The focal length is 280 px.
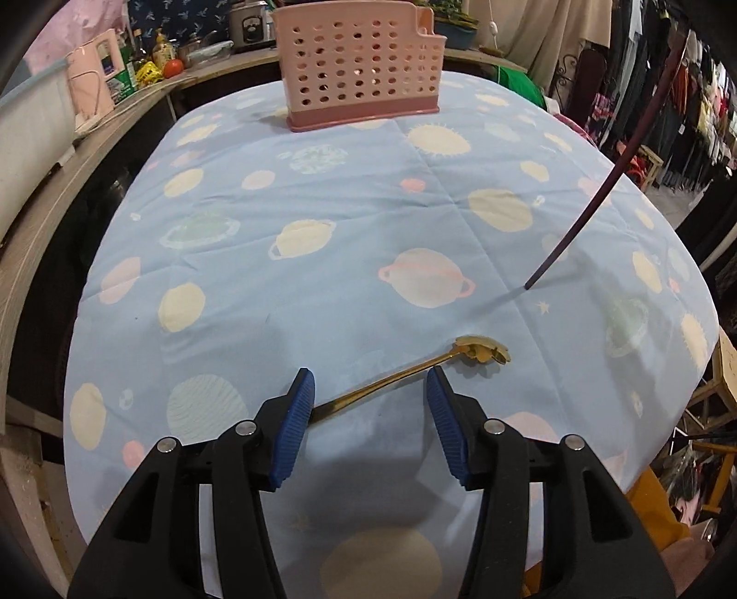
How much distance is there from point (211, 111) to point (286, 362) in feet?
1.53

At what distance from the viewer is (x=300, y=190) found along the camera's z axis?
0.20 meters

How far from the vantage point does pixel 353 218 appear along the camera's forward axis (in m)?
0.18

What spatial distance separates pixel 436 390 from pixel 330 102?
0.28 metres

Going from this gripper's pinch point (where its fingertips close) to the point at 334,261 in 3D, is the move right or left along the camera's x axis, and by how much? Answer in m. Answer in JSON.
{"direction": "left", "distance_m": 0.020}

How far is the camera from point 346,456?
0.353 ft

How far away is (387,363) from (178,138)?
42.0cm

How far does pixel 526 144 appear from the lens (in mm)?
255

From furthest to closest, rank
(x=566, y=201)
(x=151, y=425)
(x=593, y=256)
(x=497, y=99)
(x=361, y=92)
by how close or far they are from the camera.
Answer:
(x=497, y=99) → (x=361, y=92) → (x=566, y=201) → (x=593, y=256) → (x=151, y=425)

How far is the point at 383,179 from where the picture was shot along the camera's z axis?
20.5 centimetres

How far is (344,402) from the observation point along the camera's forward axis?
4.74 inches

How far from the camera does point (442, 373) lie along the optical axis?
111 mm

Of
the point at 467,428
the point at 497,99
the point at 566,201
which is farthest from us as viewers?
the point at 497,99

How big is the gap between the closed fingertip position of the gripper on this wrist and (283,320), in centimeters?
5.1

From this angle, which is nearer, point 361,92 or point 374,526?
point 374,526

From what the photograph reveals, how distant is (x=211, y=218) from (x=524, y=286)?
0.22 m

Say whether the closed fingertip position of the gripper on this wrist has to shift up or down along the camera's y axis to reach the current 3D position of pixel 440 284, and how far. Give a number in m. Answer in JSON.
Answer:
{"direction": "up", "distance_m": 0.043}

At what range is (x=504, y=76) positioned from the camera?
74.3 cm

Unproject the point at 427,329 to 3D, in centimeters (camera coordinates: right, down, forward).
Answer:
(2.9, 1.5, 14.0)

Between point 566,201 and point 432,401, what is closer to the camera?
point 432,401

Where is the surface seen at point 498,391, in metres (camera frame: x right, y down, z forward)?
(0.062, 0.045, 0.121)

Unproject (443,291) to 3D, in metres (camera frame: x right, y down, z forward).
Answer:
(0.040, -0.004, 0.151)

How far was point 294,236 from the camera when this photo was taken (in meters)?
0.17

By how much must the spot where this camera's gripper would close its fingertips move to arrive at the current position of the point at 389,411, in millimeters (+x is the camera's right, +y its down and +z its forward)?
(9, 15, -12)

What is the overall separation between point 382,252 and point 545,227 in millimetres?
132

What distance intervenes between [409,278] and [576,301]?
0.370ft
